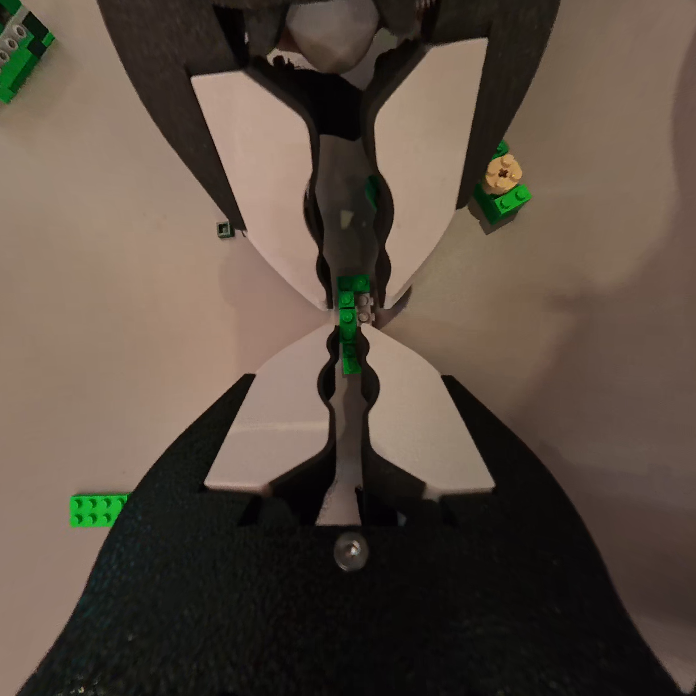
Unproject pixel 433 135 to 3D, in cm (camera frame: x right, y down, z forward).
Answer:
(2.3, -5.7, 7.9)

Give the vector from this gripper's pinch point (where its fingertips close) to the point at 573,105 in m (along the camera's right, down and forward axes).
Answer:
(0.117, -0.117, 0.008)

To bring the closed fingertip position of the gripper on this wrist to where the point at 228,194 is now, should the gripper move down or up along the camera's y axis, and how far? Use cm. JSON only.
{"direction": "up", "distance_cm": 3.8}

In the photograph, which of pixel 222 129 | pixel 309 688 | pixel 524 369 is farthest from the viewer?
pixel 524 369

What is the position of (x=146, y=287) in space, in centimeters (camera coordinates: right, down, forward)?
(-11.2, -3.4, 16.3)

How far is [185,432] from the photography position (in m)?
0.075

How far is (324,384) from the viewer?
0.098 meters

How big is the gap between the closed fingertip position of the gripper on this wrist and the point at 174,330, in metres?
0.097

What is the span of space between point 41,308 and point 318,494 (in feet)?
0.652

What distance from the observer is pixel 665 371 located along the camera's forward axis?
0.145m

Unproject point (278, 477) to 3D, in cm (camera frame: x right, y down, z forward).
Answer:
(-1.6, 2.9, 6.5)

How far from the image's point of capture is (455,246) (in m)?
0.154

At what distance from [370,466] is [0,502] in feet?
0.744

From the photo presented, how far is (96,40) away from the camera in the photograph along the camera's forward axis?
169 mm

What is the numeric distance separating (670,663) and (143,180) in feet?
1.204

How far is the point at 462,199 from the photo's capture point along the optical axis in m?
0.093

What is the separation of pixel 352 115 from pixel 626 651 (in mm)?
148

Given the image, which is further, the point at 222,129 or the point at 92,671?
the point at 222,129

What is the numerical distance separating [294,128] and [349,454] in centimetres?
13.8

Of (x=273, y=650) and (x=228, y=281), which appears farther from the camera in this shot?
(x=228, y=281)

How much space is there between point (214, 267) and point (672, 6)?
0.274 meters

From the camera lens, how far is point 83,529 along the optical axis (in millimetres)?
160

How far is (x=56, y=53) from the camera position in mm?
170

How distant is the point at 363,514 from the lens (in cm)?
15.2

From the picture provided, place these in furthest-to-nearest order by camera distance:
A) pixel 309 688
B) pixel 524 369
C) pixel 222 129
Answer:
pixel 524 369
pixel 222 129
pixel 309 688

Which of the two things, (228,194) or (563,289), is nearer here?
(228,194)

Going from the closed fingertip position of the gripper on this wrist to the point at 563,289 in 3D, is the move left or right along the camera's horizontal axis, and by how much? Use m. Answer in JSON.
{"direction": "right", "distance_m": 0.111}
